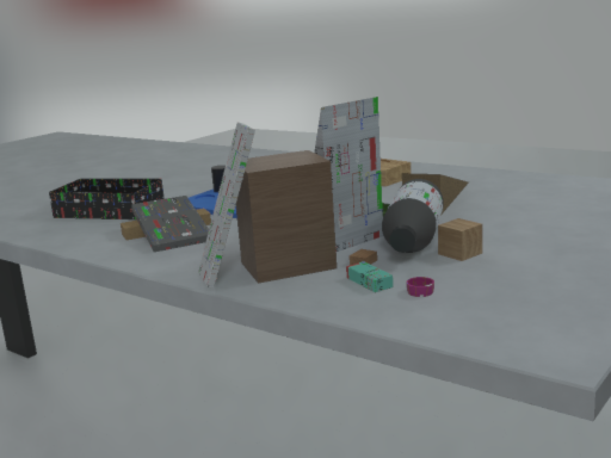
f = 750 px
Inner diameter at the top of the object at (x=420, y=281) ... 1.0 inches
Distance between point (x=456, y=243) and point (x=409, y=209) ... 2.7 inches
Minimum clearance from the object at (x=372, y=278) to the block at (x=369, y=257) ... 0.7 inches
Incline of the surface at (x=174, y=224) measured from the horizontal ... 13°
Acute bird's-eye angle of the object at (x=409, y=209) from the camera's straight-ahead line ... 16°
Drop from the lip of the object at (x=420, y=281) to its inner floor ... 0.4 inches
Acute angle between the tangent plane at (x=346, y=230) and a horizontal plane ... 90°
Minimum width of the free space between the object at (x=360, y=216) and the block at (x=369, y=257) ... 1.6 inches
